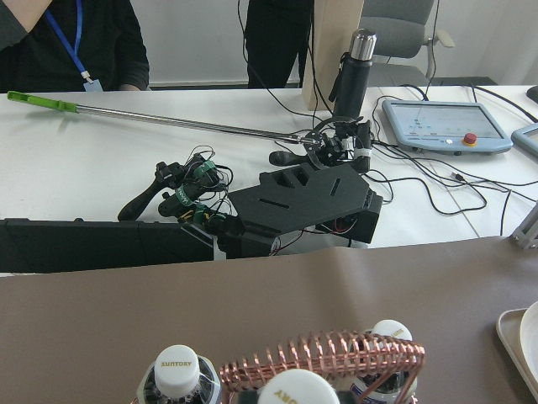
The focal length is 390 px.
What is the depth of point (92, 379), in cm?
45.5
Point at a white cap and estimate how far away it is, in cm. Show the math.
Pixel: (176, 364)
Edge pixels: (155, 373), (199, 370)
Span in the image = sqrt((199 - 155)**2 + (373 - 370)**2) = 44 px
True span ~ 2.9 cm
Distance from the camera = focal length * true span / span in the image = 390 * 2.9 / 44 = 25.7 cm
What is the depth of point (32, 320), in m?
0.499
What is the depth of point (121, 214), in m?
0.725
